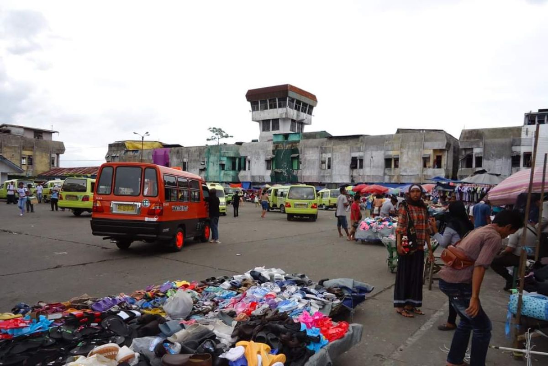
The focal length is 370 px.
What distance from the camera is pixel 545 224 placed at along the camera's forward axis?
20.7 feet

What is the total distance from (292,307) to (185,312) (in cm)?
126

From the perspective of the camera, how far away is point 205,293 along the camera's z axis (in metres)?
5.16

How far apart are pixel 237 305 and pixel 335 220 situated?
19580 millimetres

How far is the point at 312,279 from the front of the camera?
7.46 meters

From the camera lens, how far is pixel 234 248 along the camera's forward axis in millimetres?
11203

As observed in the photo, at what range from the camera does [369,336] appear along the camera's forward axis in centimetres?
458

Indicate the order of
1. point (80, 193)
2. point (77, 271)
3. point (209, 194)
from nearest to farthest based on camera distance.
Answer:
point (77, 271)
point (209, 194)
point (80, 193)

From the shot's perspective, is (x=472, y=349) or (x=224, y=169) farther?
(x=224, y=169)

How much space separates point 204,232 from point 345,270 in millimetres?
5738

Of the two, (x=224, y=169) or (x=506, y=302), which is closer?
(x=506, y=302)

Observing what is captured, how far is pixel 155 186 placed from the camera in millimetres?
9391

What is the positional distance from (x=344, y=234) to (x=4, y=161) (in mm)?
39558

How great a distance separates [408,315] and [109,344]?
3.99 metres

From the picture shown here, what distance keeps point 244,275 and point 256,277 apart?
22 centimetres

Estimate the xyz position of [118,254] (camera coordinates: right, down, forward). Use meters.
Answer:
(-4.11, 1.90, 9.74)

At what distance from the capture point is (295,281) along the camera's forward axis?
18.5 ft

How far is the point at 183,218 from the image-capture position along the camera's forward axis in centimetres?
1069

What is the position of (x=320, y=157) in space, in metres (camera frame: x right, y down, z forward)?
(6.42, -3.48, 50.41)

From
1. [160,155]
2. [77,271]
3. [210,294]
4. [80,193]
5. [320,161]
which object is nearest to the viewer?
[210,294]

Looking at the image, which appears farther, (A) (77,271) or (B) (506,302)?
(A) (77,271)

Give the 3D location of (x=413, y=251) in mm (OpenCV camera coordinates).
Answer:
(2036, 1003, 5359)

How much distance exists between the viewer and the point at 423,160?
42562 millimetres
